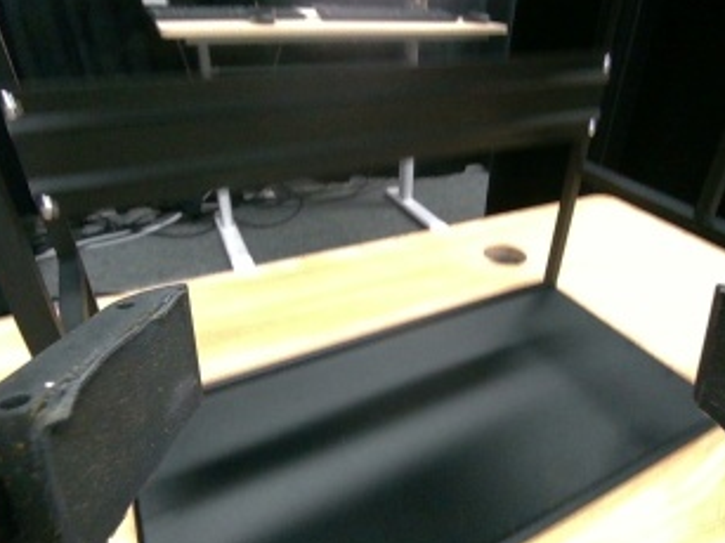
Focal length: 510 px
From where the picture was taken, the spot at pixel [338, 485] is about 34.0 centimetres away.
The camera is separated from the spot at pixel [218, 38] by 138.1 centimetres.
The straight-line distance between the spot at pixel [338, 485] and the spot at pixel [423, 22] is 157.3 centimetres.
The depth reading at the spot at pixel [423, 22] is 159.8 centimetres.
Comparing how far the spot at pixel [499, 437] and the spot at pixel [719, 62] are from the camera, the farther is the spot at pixel [719, 62].
